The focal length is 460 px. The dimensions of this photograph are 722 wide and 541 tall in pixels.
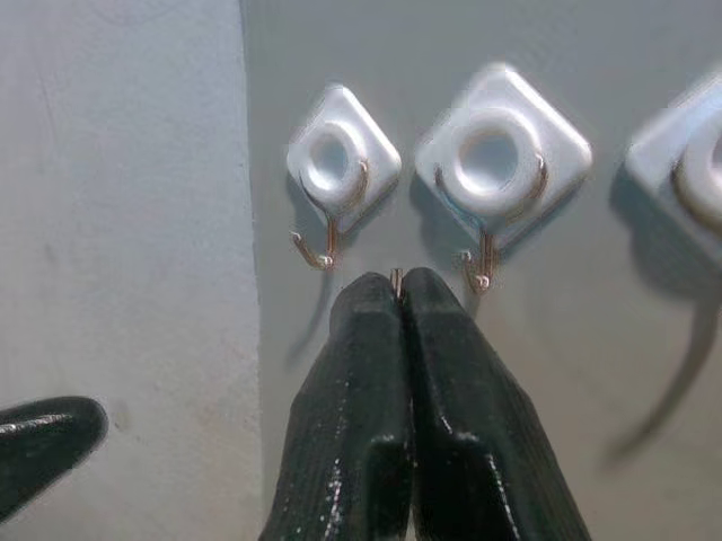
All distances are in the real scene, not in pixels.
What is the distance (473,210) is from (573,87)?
41mm

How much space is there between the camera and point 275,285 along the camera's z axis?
0.199 metres

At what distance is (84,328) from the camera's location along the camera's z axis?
0.333 m

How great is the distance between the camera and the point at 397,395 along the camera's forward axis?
61 mm

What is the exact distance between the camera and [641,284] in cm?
11.4

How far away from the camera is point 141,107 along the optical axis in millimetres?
247

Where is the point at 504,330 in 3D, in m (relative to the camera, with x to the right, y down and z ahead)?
(0.043, 0.020, 0.137)

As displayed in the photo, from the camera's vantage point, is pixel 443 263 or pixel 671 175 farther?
pixel 443 263

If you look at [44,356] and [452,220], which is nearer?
[452,220]

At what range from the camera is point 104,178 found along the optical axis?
284mm

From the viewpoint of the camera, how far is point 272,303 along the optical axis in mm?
202

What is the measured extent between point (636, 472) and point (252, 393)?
0.162 m

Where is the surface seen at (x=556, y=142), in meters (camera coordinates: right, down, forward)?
(0.052, -0.032, 0.120)

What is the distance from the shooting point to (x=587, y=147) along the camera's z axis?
11.6 centimetres

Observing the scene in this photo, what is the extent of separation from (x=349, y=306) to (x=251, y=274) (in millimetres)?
140

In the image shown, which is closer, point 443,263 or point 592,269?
point 592,269

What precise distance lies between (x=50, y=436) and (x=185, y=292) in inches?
4.46

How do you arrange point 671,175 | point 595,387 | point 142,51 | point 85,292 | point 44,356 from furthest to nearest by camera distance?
point 44,356 → point 85,292 → point 142,51 → point 595,387 → point 671,175

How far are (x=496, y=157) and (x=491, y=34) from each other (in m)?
0.035

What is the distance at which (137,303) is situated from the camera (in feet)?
0.920

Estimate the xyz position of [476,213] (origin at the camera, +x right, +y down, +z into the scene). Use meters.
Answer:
(0.034, -0.015, 0.135)

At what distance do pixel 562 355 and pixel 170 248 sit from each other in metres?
0.204

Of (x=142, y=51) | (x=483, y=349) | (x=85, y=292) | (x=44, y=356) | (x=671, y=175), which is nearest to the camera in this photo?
(x=483, y=349)
